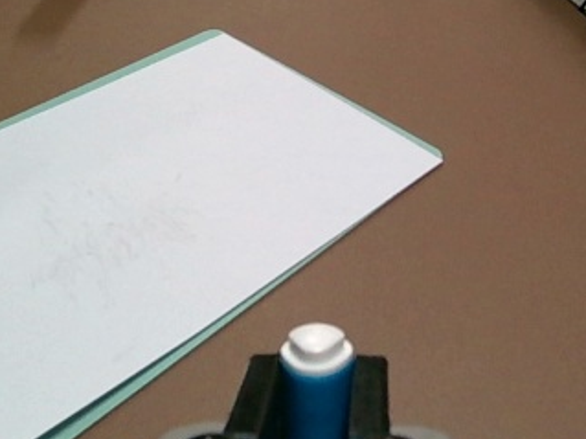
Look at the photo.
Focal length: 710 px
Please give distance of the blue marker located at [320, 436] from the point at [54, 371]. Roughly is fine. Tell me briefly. Close to 20 cm.
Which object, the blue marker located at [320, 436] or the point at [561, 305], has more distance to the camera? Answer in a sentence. The point at [561, 305] is farther.
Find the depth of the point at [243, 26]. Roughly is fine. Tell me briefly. About 54 cm.
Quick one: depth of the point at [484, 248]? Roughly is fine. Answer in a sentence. I'd estimate 36 cm.
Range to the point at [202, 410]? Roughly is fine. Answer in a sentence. Its depth is about 31 cm.
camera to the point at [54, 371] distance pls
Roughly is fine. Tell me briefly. Looks like 32 cm.
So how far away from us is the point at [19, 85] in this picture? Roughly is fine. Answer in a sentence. That's 49 cm.
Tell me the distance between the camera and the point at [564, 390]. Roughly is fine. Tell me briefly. Depth: 30 cm.
